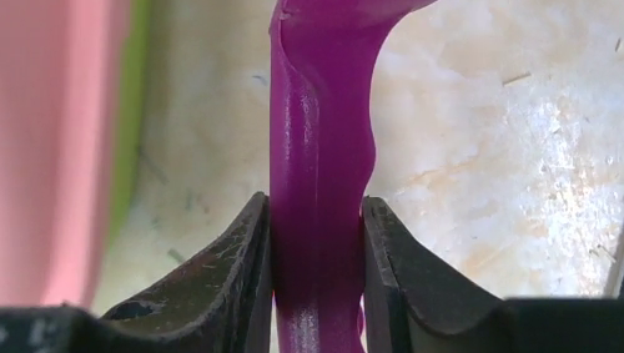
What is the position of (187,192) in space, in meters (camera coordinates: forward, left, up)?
(0.252, 0.057, -0.007)

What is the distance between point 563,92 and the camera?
0.679 feet

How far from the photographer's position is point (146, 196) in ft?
0.844

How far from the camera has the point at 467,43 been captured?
214 mm

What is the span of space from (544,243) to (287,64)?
15.5cm

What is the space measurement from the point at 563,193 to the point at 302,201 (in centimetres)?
13.9

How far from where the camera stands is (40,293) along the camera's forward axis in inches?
6.68

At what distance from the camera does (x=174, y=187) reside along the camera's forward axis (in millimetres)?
253

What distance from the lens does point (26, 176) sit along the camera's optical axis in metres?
0.157

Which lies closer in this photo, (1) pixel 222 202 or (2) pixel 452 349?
(2) pixel 452 349

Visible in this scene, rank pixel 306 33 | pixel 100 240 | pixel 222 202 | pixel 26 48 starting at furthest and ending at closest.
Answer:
pixel 222 202 → pixel 100 240 → pixel 26 48 → pixel 306 33

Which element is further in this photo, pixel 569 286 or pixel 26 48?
pixel 569 286

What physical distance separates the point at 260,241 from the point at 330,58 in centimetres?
4.0

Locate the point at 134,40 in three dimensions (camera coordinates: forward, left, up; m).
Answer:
(0.229, 0.075, 0.058)

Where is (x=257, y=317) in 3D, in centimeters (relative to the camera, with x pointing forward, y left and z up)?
(9.8, 0.9, -2.5)

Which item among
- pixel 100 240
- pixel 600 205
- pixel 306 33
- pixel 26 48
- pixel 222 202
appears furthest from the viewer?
pixel 222 202

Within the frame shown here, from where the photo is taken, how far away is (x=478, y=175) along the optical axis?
0.219 metres

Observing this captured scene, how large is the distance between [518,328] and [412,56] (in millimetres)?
194

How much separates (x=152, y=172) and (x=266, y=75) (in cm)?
7.1

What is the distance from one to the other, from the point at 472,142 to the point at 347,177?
0.381ft

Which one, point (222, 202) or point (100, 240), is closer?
point (100, 240)

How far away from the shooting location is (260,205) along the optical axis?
0.133m

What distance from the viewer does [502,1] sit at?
20.8 cm
